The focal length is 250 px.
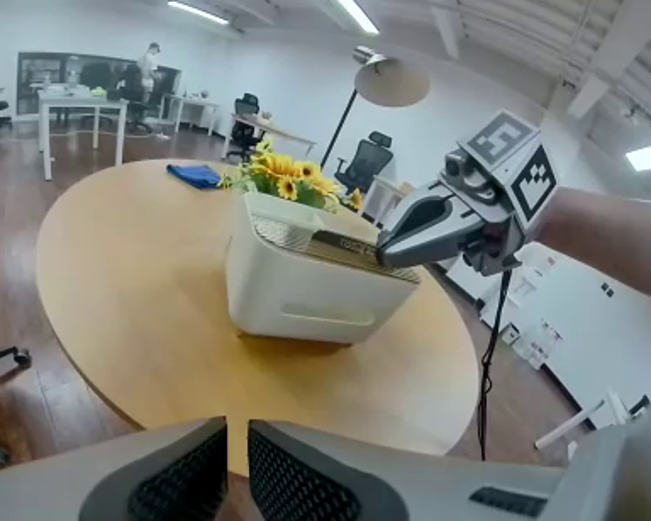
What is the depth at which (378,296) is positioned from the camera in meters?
0.28

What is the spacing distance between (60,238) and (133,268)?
132 mm

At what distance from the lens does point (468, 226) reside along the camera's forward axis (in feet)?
0.79

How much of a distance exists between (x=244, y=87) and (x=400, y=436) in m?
5.79

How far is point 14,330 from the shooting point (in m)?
0.51

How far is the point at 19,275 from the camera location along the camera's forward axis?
67.8cm

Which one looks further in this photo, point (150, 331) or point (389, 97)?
point (389, 97)

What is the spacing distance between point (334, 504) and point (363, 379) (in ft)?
0.91

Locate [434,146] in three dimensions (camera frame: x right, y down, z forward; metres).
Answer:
(1.502, -1.495, 3.404)

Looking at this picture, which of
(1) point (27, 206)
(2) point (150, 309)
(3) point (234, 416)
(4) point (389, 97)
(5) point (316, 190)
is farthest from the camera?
(1) point (27, 206)

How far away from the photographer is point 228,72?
4.60 m

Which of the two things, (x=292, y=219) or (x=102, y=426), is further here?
(x=102, y=426)

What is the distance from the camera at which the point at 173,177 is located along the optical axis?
57.1 centimetres

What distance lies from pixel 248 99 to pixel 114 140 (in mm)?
2177

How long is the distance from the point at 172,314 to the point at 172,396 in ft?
0.33

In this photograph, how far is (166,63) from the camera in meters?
3.91

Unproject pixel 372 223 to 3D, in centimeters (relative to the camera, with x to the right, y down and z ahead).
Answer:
(70.6, -56.0, 400.8)

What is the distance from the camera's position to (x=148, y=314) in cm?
22.7

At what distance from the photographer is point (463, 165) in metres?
0.26

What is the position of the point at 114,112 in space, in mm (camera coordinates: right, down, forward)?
(-3638, -2933, 3366)

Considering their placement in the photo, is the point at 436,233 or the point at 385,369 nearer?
the point at 436,233

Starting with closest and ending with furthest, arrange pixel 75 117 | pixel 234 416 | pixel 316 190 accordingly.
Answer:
pixel 234 416
pixel 316 190
pixel 75 117

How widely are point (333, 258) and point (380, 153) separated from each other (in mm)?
3637
